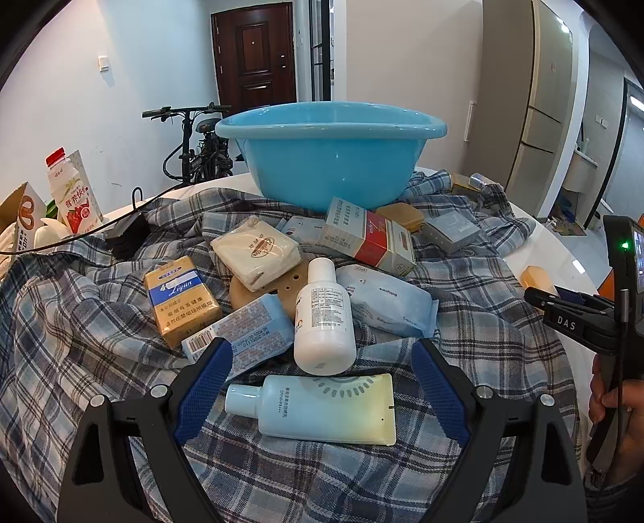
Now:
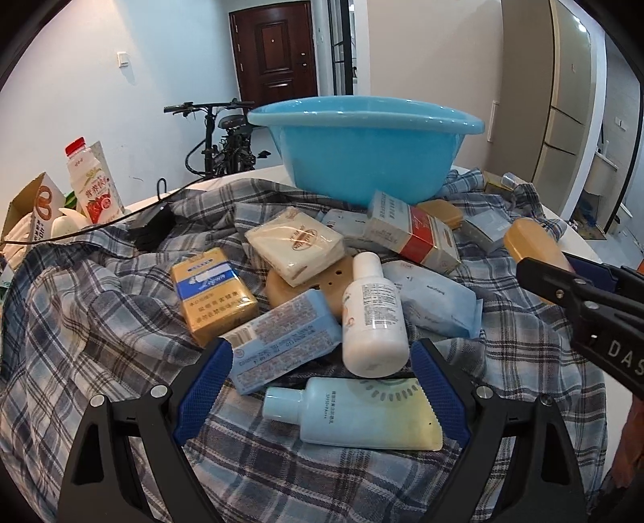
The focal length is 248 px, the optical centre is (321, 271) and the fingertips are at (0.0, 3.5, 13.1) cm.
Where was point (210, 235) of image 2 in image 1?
[180, 244]
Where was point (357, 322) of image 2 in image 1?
[305, 324]
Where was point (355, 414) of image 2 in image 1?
[308, 409]
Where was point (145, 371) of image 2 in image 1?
[124, 372]
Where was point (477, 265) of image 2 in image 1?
[436, 266]
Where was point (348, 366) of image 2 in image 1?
[300, 364]
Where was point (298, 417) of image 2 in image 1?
[255, 411]
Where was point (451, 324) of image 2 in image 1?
[403, 324]
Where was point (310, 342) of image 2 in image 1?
[265, 343]
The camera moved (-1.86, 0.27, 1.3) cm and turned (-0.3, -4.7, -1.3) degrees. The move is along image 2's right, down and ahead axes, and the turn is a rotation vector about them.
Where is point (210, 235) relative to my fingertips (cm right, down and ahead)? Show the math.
Match in image 1: (180, 244)
Lens distortion: too large to triangulate
Depth ≈ 25.8 cm
Right of the camera ≈ -12.5 cm
Down from the camera ≈ -4.0 cm
Offset = (right, down, depth) - fingertips = (-12.5, -4.0, 25.8) - (0.0, 3.5, 13.1) = (-12.5, -7.5, 12.7) cm
Would the fingertips close on that exact spot? no
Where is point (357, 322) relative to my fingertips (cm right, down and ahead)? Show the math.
Match in image 1: (305, 324)
Lens distortion: small
Without the rotation = (305, 324) rotated by (0.3, 4.7, 1.3) degrees = (324, 322)
Shift in x = 324 - 357 = -33 px
Pixels from centre = 324 - 321 = 3 px
Depth = (focal length * move right - pixels from centre * move ahead) / shift = (248 * (-1.86) - 3 * 1.3) / (-33) = (-461.28 - 3.9) / (-33) = -465.18 / (-33) = 14.1 cm
Right of the camera = (x - centre x) * depth / focal length = (357 - 321) * 14.1 / 248 = 2.0 cm
Down from the camera = (y - centre y) * depth / focal length = (322 - 271) * 14.1 / 248 = 2.9 cm
Offset = (right, down, depth) - fingertips = (2.0, 2.9, 14.1) - (0.0, 3.5, 13.1) = (2.0, -0.6, 1.0) cm
Would the fingertips close on that exact spot? maybe
